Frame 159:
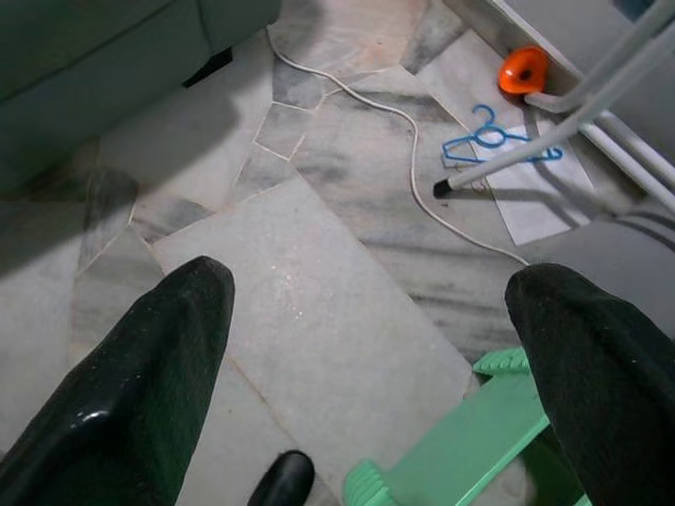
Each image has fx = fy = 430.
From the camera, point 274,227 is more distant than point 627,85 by 0.209 m.
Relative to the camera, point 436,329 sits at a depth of 0.736 m.
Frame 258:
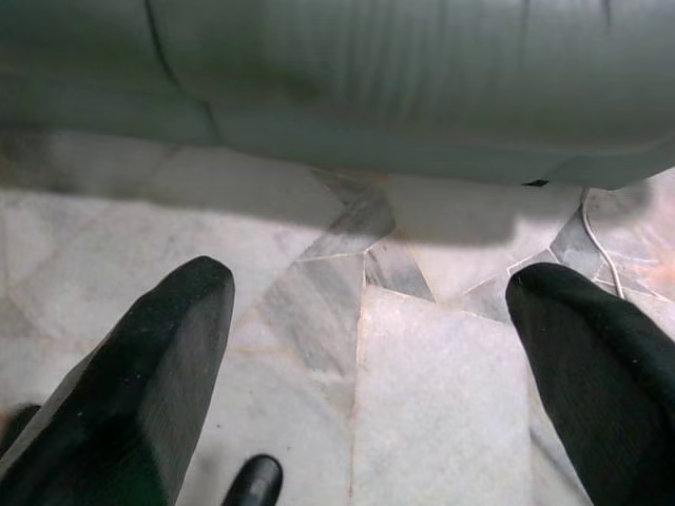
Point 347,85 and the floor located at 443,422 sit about 0.543 m from each other.
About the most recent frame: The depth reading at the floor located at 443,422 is 0.693 m.
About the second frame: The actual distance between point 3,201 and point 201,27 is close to 0.570 m.
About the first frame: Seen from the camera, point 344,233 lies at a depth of 0.776 m.
